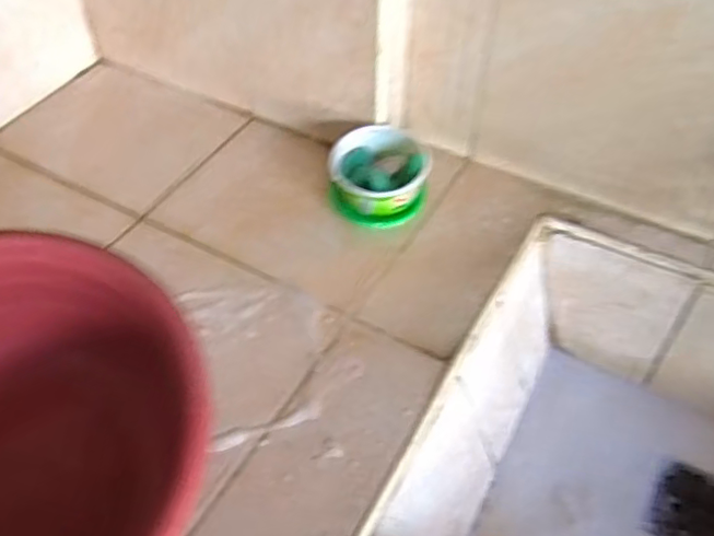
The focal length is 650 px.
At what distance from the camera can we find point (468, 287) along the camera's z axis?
72.6 cm

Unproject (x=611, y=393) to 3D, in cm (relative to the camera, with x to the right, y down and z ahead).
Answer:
(32.4, 16.0, 83.6)

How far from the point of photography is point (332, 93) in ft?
2.748

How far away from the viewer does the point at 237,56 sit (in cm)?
88.1

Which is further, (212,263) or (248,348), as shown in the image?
(212,263)

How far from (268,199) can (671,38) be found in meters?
0.469

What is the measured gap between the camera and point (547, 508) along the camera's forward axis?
727 millimetres

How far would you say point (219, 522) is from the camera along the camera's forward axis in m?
0.542

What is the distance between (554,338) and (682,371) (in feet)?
0.506

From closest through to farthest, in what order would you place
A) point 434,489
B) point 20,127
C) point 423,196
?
point 434,489
point 423,196
point 20,127

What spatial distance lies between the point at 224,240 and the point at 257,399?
9.08 inches

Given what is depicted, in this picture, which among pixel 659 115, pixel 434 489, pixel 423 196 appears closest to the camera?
pixel 434 489

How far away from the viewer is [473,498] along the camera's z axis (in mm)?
713

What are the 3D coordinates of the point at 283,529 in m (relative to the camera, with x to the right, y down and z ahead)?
(-0.062, 0.221, 0.539)

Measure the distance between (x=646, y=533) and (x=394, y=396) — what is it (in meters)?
0.336

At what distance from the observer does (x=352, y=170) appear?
802 millimetres

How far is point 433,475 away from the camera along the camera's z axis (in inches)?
24.65

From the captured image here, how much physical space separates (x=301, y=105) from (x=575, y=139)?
35.5cm

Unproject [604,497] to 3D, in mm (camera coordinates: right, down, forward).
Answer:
(280, 260, 740)

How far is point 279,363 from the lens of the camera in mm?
653

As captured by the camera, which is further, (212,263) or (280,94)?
(280,94)

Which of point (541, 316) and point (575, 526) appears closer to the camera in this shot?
point (575, 526)

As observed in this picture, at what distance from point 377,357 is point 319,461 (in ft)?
0.419
